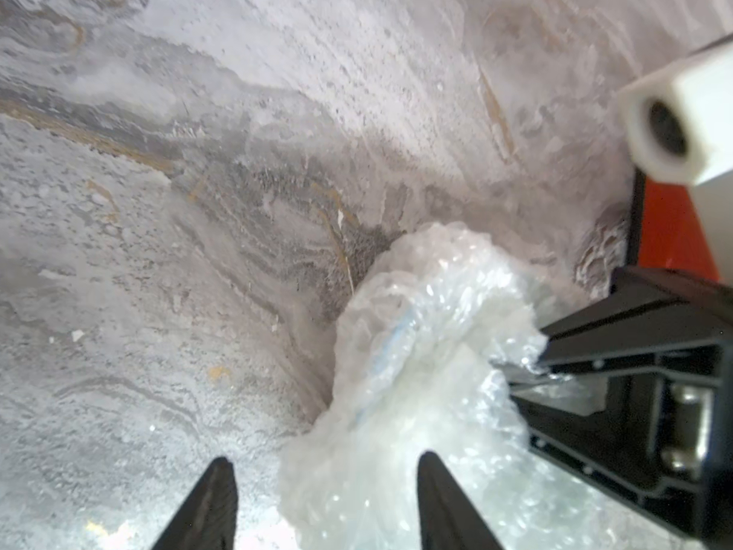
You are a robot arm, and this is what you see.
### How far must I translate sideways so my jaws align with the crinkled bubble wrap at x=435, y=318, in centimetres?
Roughly 3.7 centimetres right for the crinkled bubble wrap at x=435, y=318.

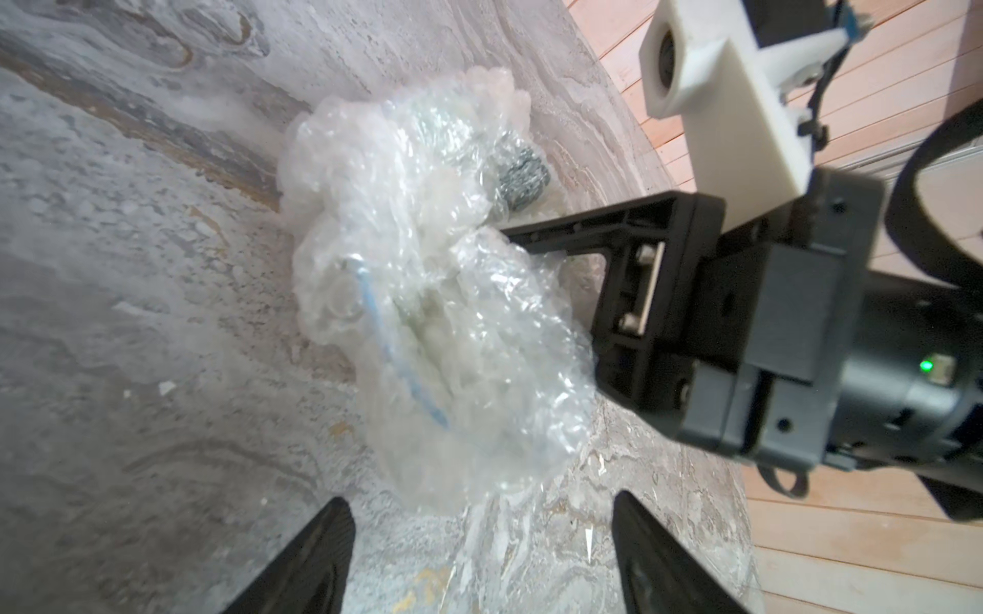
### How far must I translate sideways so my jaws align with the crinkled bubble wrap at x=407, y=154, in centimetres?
Roughly 2.3 centimetres left for the crinkled bubble wrap at x=407, y=154.

